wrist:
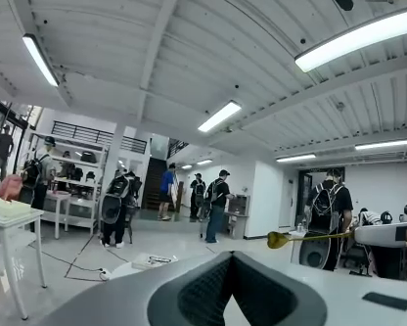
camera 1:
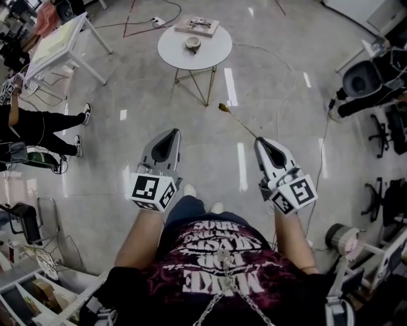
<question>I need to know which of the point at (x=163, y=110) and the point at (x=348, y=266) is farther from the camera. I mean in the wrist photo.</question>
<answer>The point at (x=163, y=110)</answer>
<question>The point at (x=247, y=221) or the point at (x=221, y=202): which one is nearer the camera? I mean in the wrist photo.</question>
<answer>The point at (x=221, y=202)</answer>
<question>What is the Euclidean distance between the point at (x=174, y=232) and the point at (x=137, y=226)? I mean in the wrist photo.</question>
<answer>1.03 meters</answer>
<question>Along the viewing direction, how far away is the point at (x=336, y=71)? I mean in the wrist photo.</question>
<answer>1.30 meters</answer>
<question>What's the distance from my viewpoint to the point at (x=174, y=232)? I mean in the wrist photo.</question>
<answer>3.92 meters</answer>
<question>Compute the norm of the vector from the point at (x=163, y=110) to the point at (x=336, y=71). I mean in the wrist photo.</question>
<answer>3.41 meters</answer>
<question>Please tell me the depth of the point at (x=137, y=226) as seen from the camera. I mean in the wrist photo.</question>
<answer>3.62 meters</answer>
